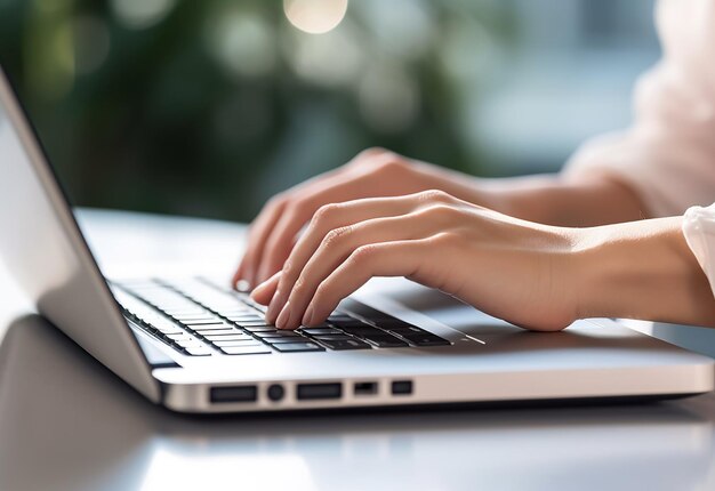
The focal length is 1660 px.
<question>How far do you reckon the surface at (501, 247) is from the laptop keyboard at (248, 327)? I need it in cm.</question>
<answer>12.2</answer>
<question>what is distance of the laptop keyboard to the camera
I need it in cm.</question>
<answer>76.2</answer>
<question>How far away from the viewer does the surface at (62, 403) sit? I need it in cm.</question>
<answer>67.4</answer>
